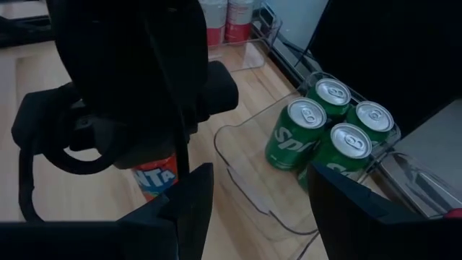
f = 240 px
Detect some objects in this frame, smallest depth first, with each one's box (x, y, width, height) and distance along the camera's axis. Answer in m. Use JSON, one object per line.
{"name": "green Sprite can", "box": [311, 123, 61, 53], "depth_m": 0.295}
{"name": "green Sprite can", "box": [265, 98, 61, 72], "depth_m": 0.312}
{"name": "green Sprite can", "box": [346, 101, 48, 45], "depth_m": 0.327}
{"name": "green Sprite can", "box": [308, 79, 43, 41], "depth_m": 0.351}
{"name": "clear plastic tray", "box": [380, 151, 82, 67], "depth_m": 0.371}
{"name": "clear plastic tray", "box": [214, 92, 186, 167], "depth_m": 0.379}
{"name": "red and white can", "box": [225, 0, 29, 43], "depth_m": 0.550}
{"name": "clear plastic tray", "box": [209, 3, 73, 69], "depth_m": 0.587}

